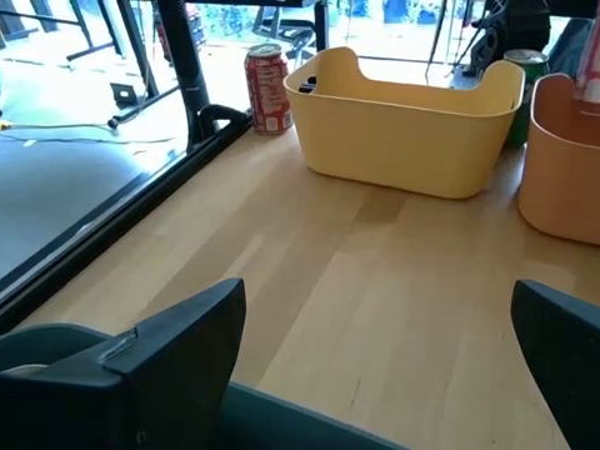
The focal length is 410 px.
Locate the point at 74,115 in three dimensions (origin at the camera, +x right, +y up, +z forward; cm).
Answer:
(-172.5, 83.9, 322.7)

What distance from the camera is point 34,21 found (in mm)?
4245

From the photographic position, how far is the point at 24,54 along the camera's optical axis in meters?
4.176

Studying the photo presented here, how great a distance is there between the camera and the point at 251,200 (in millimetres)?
523

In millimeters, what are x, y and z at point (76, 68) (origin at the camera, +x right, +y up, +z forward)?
(-2079, 1468, 3932)

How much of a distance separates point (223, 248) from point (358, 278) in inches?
6.13

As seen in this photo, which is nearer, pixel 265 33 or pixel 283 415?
pixel 283 415

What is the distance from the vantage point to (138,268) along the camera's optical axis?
1.459 feet

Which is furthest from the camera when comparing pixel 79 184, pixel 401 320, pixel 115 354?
pixel 79 184

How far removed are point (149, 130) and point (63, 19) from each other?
2006 millimetres

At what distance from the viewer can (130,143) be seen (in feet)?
9.199

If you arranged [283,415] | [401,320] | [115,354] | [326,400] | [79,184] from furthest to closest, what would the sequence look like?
[79,184] > [401,320] > [326,400] > [283,415] > [115,354]

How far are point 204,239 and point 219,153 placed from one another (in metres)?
0.197

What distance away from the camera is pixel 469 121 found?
1.350ft

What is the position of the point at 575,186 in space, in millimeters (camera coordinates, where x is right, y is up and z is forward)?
(267, 37, 371)

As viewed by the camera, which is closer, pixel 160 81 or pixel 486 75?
pixel 486 75

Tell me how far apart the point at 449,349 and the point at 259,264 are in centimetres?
20.6

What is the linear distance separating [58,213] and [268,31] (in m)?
2.233

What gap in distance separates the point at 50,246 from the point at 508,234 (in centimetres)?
211.3

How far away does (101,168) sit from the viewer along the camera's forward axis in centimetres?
255.7

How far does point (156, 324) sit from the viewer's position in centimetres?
7.9

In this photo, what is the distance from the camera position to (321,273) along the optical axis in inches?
16.24

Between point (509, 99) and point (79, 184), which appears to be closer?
point (509, 99)
